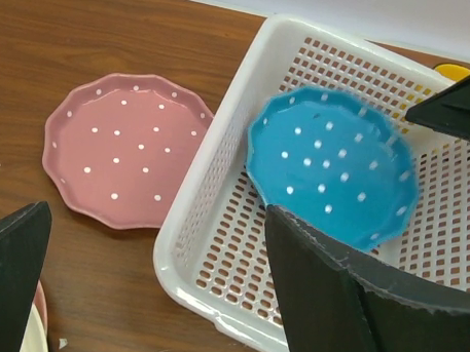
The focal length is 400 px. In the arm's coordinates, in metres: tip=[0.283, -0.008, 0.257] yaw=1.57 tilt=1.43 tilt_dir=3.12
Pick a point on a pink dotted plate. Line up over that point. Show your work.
Pink dotted plate: pixel (122, 149)
Spot straight below the gripper: (126, 331)
Offset right in the picture ≈ -0.016 m
Offset up in the picture ≈ 0.180 m
Picture right, in the arm's axes = (cos(yaw), sin(yaw)) = (cos(1.57), sin(1.57)) = (0.001, 1.000)
Picture up, in the arm's axes = (-sin(yaw), cos(yaw)) = (-1.000, 0.001)
Move = offset right × picture right + offset up × picture up = -0.016 × (0.001, 1.000) + 0.180 × (-1.000, 0.001) = (-0.180, -0.016) m
New position = tip + move = (0.283, -0.008) + (-0.180, -0.016) = (0.103, -0.024) m
Distance to move = √((-0.180)² + (-0.016)²) = 0.181 m
Already lined up (within 0.02 m)? 0.181 ≥ 0.02, so no
